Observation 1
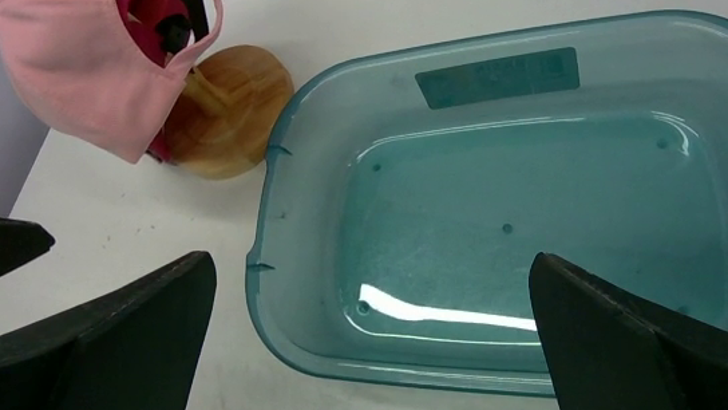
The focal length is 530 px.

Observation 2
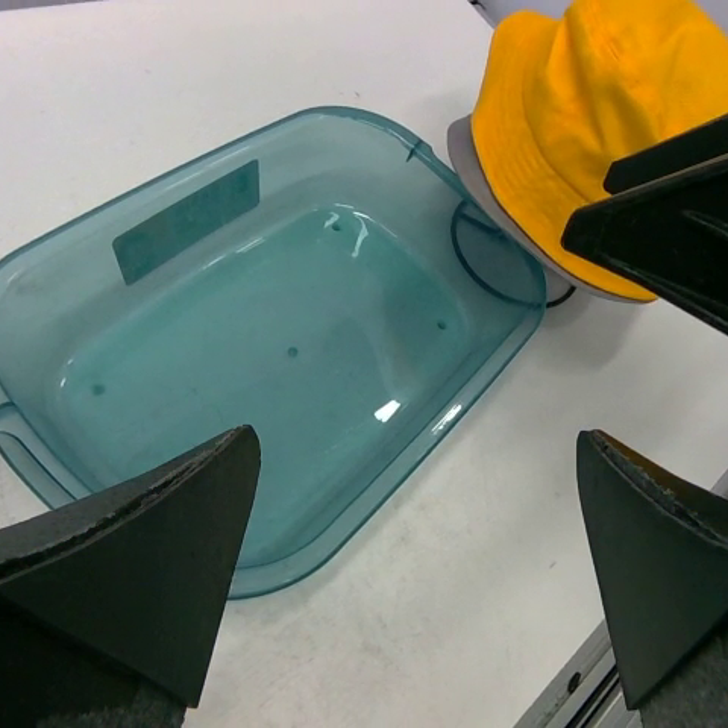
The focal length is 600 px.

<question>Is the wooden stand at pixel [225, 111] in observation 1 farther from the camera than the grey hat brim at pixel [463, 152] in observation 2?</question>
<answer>yep</answer>
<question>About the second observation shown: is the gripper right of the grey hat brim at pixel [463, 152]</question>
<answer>nope</answer>
